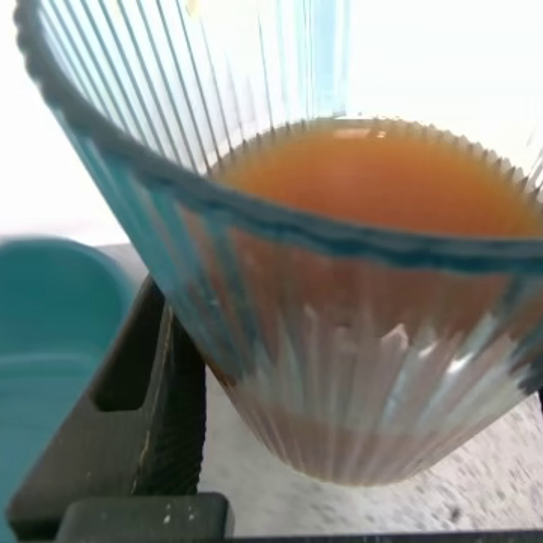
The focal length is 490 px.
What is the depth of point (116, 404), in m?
0.079
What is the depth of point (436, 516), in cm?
25.9
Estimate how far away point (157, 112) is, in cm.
9.0
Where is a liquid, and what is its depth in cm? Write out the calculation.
Pixel: (368, 172)
Opposite edges: (242, 152), (524, 194)
Span in the image = √((524 − 242)² + (194 − 152)²) = 285 px
Physical span ≈ 6.8 cm
Depth = focal length × physical span ÷ span in the image = 490 × 6.8 ÷ 285 = 11.7 cm
